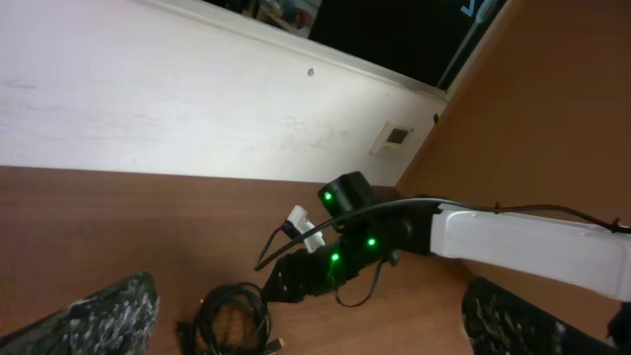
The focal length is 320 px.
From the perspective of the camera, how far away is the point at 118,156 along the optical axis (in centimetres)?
68.5

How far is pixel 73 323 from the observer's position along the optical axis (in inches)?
2.48

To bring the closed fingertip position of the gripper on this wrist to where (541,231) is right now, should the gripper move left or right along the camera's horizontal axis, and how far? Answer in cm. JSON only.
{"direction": "right", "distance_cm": 22.5}

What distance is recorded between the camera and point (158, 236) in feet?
2.020

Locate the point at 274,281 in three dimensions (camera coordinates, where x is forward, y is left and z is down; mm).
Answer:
(483, 63, 156)

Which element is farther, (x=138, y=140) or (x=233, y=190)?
(x=233, y=190)

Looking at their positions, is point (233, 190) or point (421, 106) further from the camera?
point (421, 106)

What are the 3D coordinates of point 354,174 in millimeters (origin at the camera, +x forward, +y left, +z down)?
(447, -53, -6)

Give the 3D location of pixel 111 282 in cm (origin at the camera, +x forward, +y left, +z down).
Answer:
(50.8, 32.7, 16.7)

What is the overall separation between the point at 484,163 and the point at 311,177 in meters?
0.542

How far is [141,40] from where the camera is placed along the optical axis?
57.0 centimetres

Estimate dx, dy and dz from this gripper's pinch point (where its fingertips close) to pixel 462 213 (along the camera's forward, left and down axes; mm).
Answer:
(264, -166, 6)

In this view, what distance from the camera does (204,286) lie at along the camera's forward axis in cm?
57.3

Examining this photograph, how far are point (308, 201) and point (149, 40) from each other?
55.3 cm

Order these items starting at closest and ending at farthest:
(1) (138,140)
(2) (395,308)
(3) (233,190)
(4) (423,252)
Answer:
(4) (423,252), (1) (138,140), (2) (395,308), (3) (233,190)

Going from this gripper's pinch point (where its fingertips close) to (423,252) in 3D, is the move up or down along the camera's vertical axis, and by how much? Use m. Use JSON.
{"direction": "down", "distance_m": 0.055}

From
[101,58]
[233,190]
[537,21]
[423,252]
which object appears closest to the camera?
[423,252]

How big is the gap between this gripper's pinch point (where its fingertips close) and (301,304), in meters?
0.579

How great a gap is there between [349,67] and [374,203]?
1.651 ft

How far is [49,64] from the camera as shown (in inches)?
20.93

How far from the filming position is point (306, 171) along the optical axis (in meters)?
0.982

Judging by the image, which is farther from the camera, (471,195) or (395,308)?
(471,195)

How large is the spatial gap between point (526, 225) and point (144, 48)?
2.141ft

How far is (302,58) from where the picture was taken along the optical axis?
737 millimetres

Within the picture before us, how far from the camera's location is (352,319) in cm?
65.6

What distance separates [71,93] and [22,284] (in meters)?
0.327

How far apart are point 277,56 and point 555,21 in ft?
2.490
